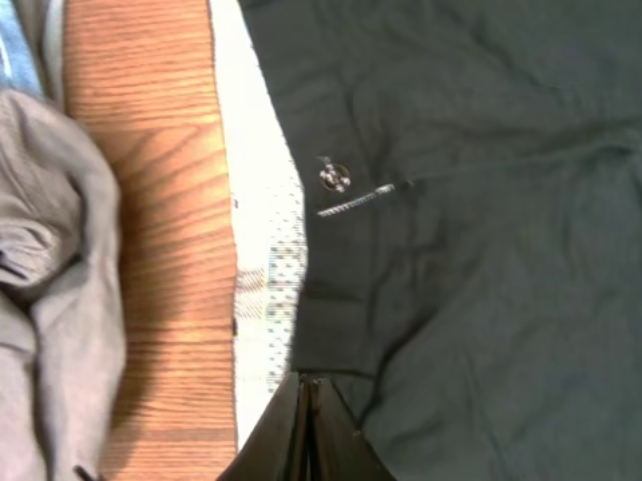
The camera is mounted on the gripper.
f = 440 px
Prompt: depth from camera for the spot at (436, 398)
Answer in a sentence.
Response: Seen from the camera, the spot at (436, 398) lies at a depth of 10.6 inches.

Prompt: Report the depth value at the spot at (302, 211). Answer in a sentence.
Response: Along the camera's viewing axis, the spot at (302, 211) is 10.4 inches out.

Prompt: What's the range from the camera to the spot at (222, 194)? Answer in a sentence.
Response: The image puts the spot at (222, 194) at a depth of 10.5 inches.

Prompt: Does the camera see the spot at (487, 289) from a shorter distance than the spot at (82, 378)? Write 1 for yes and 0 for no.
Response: 0

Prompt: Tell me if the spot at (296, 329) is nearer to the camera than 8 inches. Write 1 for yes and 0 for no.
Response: 0

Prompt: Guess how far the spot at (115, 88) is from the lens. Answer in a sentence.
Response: The distance from the camera to the spot at (115, 88) is 10.5 inches.

